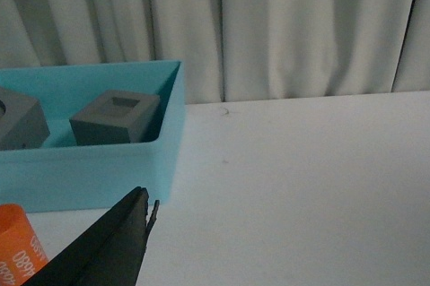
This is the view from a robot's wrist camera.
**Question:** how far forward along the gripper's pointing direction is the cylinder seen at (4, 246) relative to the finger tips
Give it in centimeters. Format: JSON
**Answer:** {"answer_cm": 14.6}

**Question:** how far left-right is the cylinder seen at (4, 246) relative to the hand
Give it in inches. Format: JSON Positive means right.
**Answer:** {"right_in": -9.3}

